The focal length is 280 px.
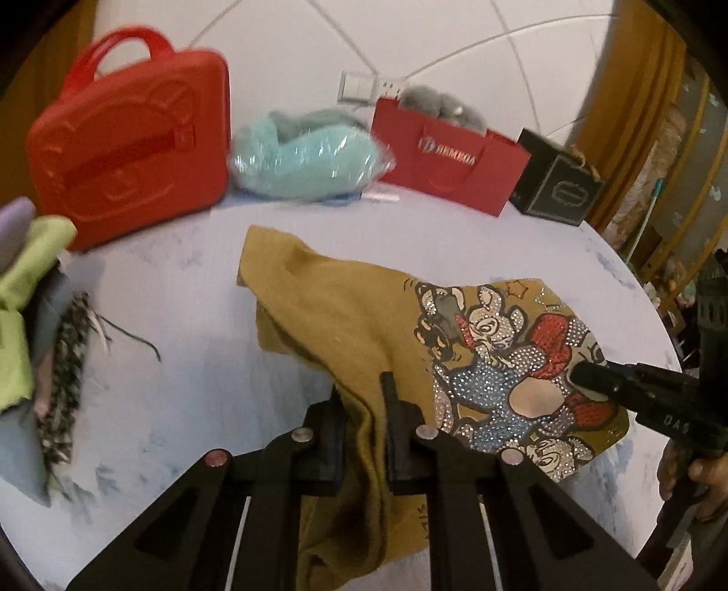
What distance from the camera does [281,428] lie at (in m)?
0.205

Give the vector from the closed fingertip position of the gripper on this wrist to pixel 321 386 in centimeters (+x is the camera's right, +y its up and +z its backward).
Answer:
(-3.4, -3.0, -10.3)

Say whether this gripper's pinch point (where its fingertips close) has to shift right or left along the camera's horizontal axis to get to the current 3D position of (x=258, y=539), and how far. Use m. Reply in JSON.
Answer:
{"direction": "left", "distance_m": 0.022}

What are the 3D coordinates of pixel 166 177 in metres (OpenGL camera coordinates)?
(-0.240, 0.165, -0.258)

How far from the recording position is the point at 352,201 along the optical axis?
406mm

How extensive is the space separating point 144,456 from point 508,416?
298mm

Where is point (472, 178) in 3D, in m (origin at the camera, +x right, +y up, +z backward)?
(0.191, 0.228, -0.423)

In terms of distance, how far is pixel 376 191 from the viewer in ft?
1.439

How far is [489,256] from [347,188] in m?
0.234

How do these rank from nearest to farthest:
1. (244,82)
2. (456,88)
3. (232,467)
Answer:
(232,467)
(244,82)
(456,88)

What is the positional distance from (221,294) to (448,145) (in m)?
0.396

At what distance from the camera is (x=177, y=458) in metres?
0.169

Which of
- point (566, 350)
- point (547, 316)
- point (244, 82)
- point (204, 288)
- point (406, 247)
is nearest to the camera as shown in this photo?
point (566, 350)

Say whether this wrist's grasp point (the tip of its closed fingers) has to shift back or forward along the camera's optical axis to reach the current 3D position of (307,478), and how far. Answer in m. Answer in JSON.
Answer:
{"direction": "back", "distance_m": 0.063}

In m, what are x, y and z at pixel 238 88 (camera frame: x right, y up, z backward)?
(-0.275, 0.498, -0.438)

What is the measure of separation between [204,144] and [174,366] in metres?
0.258

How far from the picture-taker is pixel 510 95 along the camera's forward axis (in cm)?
55.8

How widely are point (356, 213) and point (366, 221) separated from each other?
23 mm

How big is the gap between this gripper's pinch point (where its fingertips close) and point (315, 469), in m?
0.062

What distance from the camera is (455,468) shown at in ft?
0.216

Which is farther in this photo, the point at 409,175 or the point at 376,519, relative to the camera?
the point at 409,175

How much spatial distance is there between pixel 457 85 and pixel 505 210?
0.385 m

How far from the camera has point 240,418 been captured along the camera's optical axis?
0.665ft

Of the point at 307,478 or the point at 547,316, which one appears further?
the point at 547,316

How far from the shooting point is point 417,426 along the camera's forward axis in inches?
3.31

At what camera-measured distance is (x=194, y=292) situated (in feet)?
0.861

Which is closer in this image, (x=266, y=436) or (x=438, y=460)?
(x=438, y=460)
